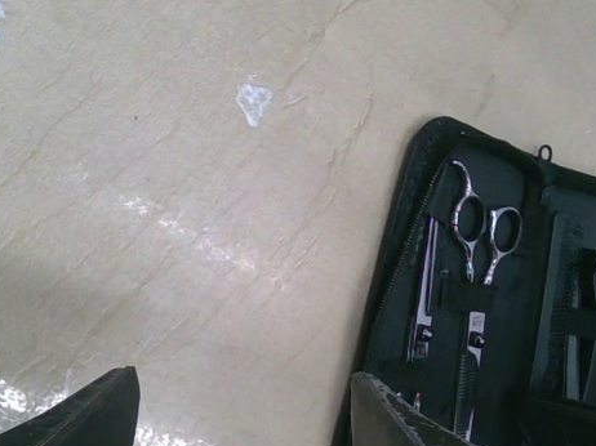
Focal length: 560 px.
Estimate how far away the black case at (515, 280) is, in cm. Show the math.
Actual size ≈ 14.9 cm
Endpoints: (475, 413), (551, 162)
Size in the image = √((551 − 475)² + (413 − 162)²) = 262 px
Depth = focal length × actual size ÷ size in the image = 560 × 14.9 ÷ 262 = 31.8 cm
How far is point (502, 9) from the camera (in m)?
0.290
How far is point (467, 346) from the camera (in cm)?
30.6
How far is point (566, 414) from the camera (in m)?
0.286
